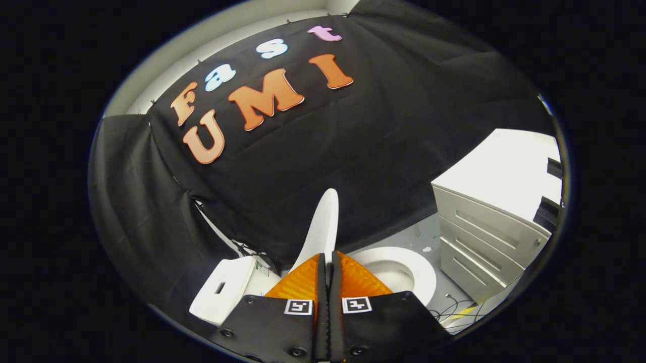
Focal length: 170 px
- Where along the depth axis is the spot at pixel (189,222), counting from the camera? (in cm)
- Looking through the camera, the spot at pixel (189,222) is about 80.1 cm away.
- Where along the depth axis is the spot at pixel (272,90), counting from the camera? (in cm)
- Looking through the camera, the spot at pixel (272,90) is about 74.5 cm away.
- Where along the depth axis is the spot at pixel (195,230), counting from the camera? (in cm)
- Looking through the camera, the spot at pixel (195,230) is about 82.1 cm away.
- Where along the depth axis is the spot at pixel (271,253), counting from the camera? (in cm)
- Looking through the camera, the spot at pixel (271,253) is about 126.8 cm away.
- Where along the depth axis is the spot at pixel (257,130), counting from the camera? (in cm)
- Looking through the camera, the spot at pixel (257,130) is about 83.2 cm away.
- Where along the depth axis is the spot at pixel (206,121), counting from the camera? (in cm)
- Looking through the camera, the spot at pixel (206,121) is about 77.1 cm away.
